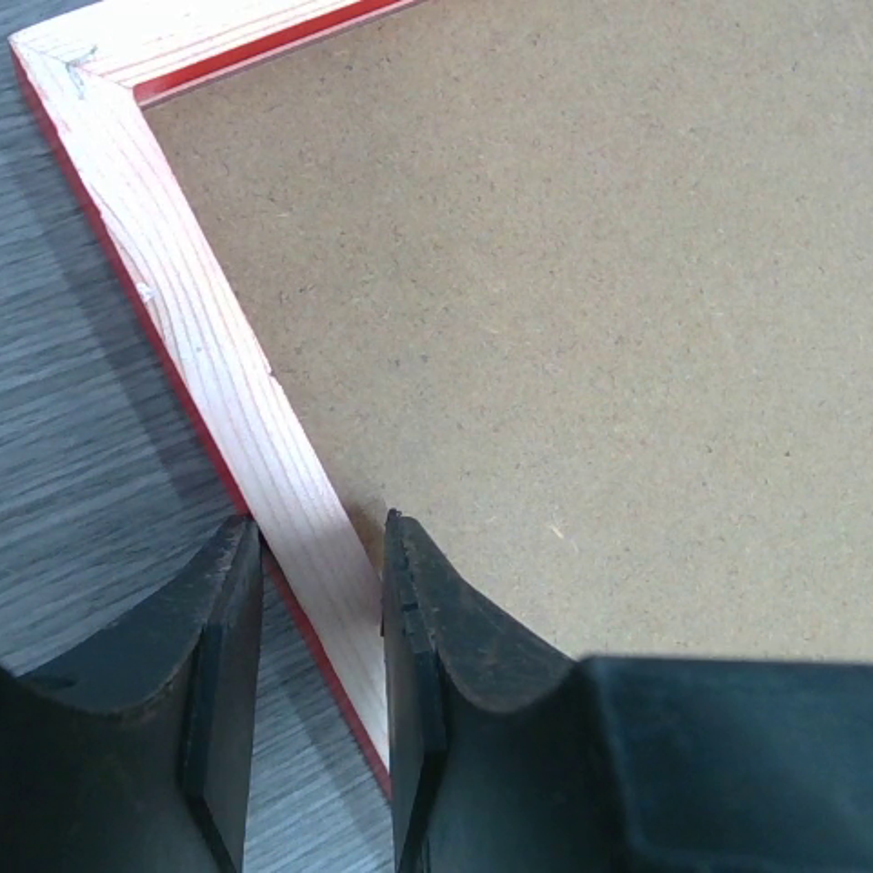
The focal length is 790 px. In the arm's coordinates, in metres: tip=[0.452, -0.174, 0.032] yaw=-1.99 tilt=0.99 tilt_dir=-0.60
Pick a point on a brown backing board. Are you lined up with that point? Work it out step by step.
Brown backing board: at (661, 255)
Spot straight below the gripper: (317, 536)
Error right in the picture: about 0.079 m
Error up in the picture: about 0.061 m
Picture right, in the arm's axes = (cos(yaw), sin(yaw)) = (cos(-1.99), sin(-1.99)) = (-0.407, -0.913)
Picture up, in the arm's axes = (-sin(yaw), cos(yaw)) = (0.913, -0.407)
Move = error right * picture right + error up * picture up = 0.079 * (-0.407, -0.913) + 0.061 * (0.913, -0.407) = (0.024, -0.097) m
New position = tip + move = (0.452, -0.174) + (0.024, -0.097) = (0.476, -0.271) m
Length of the move = sqrt(0.024^2 + (-0.097)^2) = 0.100 m
Lined up (within 0.02 m)? 0.100 >= 0.02, so no
